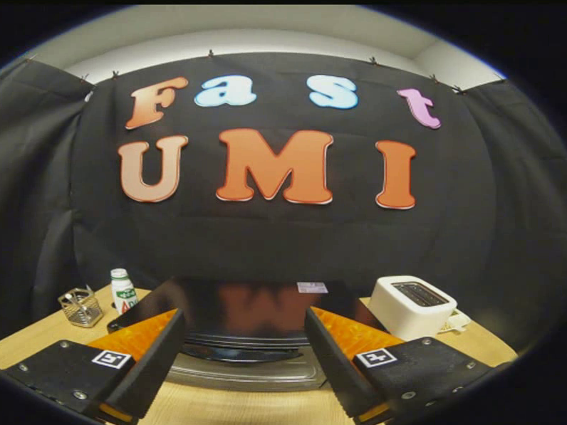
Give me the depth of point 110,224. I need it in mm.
730 mm
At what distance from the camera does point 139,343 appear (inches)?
3.1 in
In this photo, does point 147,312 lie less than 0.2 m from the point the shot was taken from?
no
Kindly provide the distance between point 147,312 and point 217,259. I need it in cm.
47.1 cm
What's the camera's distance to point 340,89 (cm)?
67.2 cm
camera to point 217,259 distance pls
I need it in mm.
726 mm
